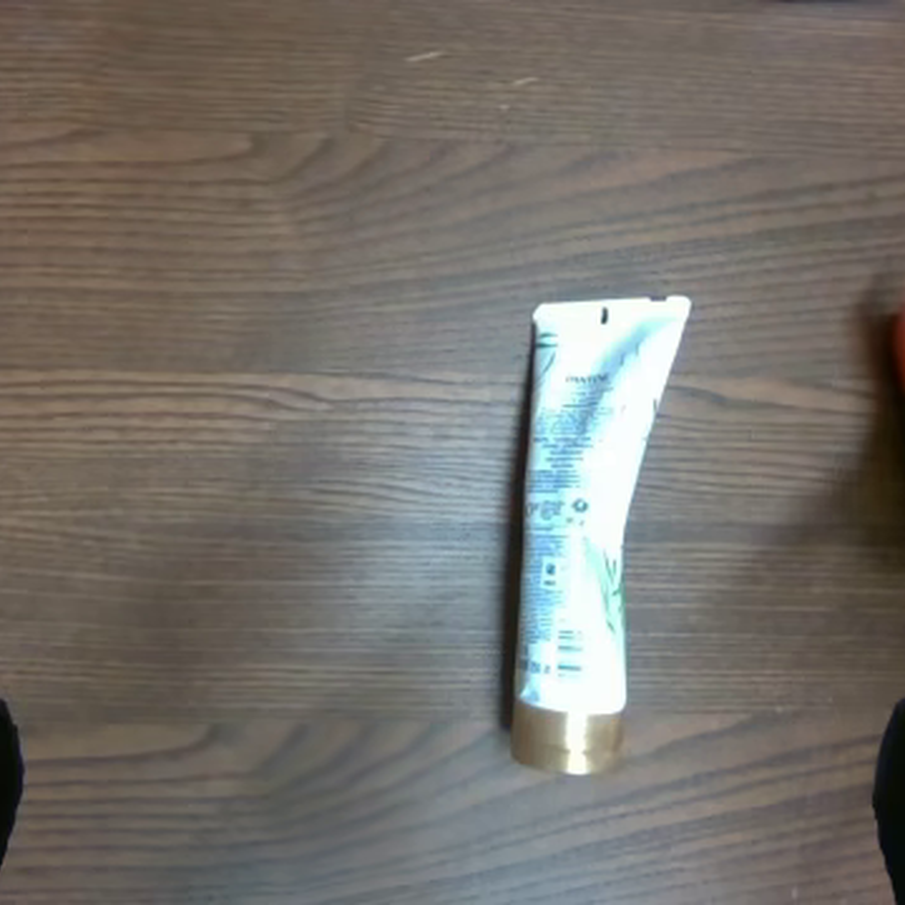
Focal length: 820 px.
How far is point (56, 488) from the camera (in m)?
0.376
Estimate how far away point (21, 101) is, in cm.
39.6
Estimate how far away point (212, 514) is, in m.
0.381
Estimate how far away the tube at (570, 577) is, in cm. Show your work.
Physical size ≈ 21.1 cm
Edges: (540, 769), (614, 299)
Size in the image = sqrt((614 - 540)^2 + (769 - 299)^2) = 476 px
Depth = focal length * physical size / size in the image = 820 * 21.1 / 476 = 36.3 cm
